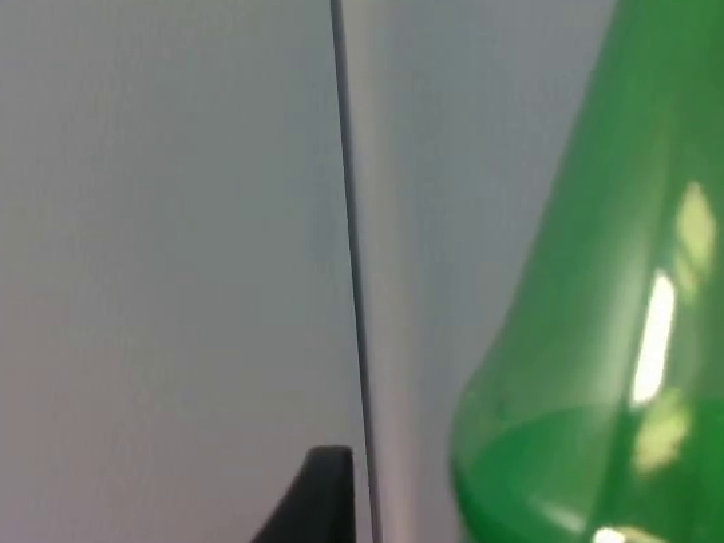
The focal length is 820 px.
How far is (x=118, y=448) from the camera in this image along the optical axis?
21.9cm

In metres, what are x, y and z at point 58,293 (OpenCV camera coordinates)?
(-0.075, 0.005, 0.205)

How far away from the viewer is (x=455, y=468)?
0.252 m

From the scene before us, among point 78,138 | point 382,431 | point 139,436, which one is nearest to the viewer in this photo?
point 78,138

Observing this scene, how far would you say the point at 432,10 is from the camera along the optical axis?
8.60 inches

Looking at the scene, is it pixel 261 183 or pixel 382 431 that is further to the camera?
pixel 382 431

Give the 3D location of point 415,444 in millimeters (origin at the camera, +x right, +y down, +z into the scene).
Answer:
(16, 52, 248)

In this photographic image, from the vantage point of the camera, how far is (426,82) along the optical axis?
0.223 metres

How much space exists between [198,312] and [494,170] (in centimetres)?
9.2

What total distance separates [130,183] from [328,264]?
56 mm

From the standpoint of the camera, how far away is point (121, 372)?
0.705 feet

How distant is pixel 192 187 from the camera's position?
21.0 cm

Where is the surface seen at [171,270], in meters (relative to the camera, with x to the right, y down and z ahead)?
(-0.049, 0.000, 0.213)

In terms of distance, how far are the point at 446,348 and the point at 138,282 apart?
91 mm

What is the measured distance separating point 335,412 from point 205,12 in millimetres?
114

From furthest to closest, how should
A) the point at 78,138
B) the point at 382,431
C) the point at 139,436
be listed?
the point at 382,431
the point at 139,436
the point at 78,138

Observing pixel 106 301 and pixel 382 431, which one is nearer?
pixel 106 301

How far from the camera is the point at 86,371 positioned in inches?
8.33

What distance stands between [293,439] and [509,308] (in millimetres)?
75

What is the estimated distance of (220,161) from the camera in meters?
0.211

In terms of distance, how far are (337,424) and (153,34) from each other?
0.117 m

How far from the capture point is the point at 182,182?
8.25 inches

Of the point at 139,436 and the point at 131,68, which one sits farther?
the point at 139,436
